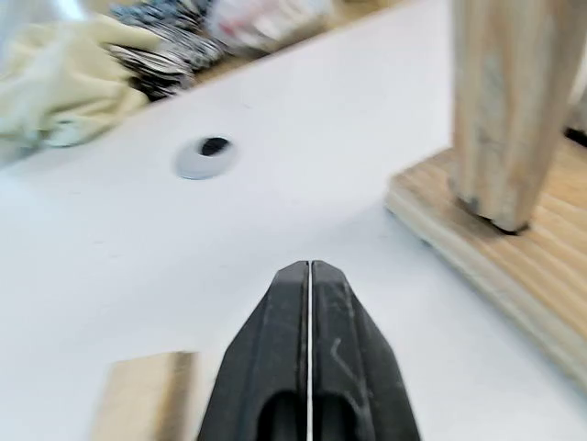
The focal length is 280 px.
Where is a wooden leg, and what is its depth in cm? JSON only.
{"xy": [518, 48], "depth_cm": 8.1}
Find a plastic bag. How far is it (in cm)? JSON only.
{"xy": [251, 27], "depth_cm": 37.5}
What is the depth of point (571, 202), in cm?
14.1
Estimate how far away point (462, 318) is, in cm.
14.2
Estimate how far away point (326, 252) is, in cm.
17.6
